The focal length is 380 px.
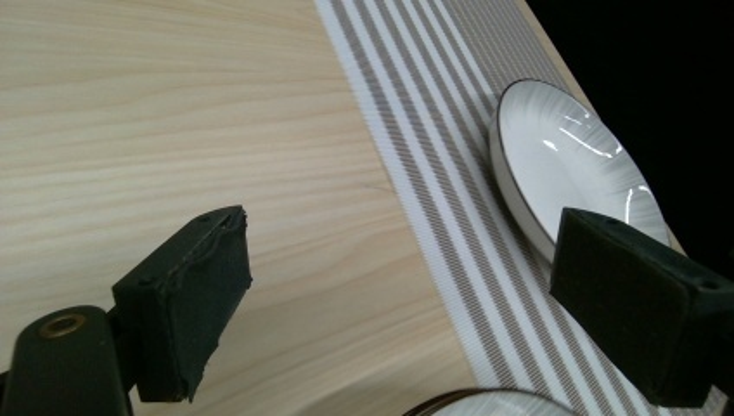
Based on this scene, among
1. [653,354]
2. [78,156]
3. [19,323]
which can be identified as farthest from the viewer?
[78,156]

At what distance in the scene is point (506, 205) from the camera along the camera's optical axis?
26.8 centimetres

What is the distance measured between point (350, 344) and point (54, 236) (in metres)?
0.121

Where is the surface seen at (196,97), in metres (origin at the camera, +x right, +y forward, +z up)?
(-0.084, 0.185, 0.054)

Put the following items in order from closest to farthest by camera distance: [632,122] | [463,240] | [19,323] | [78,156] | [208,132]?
1. [19,323]
2. [78,156]
3. [208,132]
4. [463,240]
5. [632,122]

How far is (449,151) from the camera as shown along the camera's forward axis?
0.861 ft

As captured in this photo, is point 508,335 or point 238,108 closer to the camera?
point 238,108

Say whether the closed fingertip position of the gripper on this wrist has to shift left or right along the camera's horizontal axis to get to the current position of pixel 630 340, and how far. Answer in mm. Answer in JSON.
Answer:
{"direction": "right", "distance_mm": 41}

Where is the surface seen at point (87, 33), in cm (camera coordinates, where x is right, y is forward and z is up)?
(-12.9, 17.2, 8.0)

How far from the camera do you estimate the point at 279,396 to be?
145mm

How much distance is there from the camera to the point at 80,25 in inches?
6.77

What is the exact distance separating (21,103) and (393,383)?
192 millimetres

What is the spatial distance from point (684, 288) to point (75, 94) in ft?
0.687

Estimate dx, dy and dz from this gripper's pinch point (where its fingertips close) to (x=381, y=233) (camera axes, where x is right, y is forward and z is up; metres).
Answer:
(-0.002, 0.090, -0.006)

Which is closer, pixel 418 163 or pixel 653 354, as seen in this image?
pixel 653 354

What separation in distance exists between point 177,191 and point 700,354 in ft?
0.562

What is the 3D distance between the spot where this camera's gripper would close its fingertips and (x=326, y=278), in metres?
0.074

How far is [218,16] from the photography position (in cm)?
21.5

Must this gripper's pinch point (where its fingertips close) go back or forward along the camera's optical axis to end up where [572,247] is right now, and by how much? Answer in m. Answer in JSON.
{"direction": "back", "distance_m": 0.027}

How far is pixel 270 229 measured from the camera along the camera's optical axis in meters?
0.173

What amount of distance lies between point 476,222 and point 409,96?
101 mm

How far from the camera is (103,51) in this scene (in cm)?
17.2

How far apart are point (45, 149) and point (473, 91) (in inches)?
11.15

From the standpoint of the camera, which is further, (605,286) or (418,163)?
(418,163)

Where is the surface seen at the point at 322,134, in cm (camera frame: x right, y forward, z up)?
(-2.5, 21.4, 4.2)

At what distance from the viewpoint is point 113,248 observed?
140 mm

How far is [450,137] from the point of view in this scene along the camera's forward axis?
0.271 m
